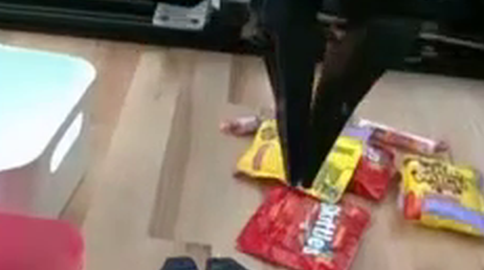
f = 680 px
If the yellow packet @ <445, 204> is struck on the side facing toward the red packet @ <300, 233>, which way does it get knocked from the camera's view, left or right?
right
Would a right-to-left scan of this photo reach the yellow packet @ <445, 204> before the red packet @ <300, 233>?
yes
